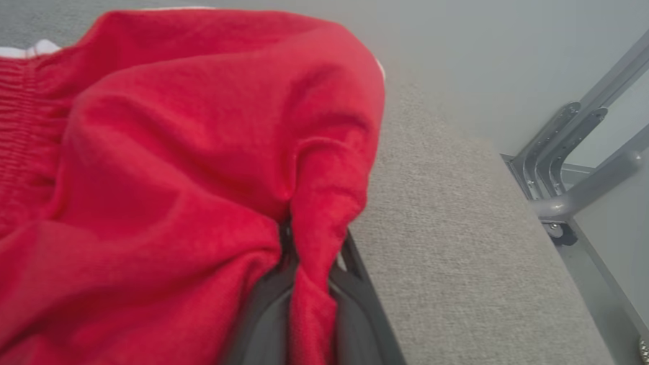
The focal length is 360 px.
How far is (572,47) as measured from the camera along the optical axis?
629 mm

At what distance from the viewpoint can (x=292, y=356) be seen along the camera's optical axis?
67 mm

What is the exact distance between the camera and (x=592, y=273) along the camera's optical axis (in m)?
0.689

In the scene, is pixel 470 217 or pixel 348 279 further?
pixel 470 217

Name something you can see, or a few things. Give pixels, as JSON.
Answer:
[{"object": "garment", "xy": [135, 196]}]

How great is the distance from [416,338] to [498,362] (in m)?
0.042

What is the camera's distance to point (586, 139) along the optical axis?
77.6cm

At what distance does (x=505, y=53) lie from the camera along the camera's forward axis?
63.4 cm

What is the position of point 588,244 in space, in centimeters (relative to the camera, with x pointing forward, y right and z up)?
(66.2, 48.3, -11.4)

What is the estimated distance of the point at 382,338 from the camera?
2.53 inches

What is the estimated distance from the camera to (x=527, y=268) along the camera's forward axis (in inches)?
8.08

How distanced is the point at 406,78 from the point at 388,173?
5.42 inches

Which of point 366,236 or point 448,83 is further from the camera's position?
point 448,83

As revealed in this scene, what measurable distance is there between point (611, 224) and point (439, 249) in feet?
2.027

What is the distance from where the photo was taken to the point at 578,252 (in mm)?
728

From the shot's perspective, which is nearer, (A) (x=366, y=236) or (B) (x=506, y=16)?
(A) (x=366, y=236)

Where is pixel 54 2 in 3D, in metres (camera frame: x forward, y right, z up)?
(0.243, -0.192, 0.129)

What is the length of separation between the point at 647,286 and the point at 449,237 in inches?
22.62
